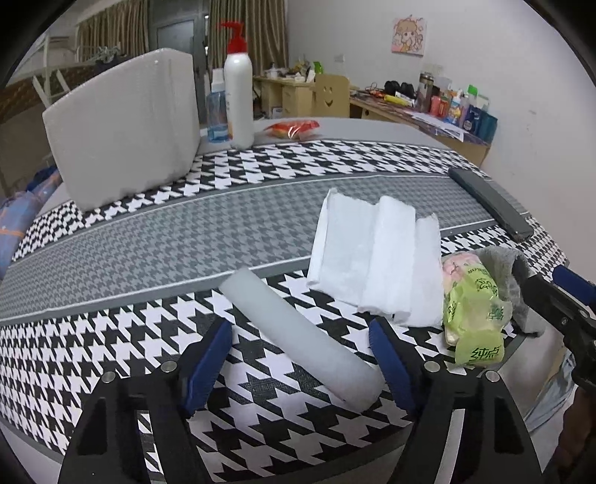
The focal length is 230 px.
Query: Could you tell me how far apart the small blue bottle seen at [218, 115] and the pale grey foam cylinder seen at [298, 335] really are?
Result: Looks like 34 centimeters.
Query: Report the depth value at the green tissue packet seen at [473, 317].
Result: I'd estimate 9 centimeters.
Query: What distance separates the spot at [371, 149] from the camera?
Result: About 32 centimeters from the camera.
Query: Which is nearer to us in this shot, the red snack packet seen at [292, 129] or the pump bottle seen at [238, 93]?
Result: The pump bottle, by the look of it.
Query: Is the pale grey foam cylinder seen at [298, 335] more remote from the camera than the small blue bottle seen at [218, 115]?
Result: no
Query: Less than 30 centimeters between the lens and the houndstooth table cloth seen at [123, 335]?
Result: yes
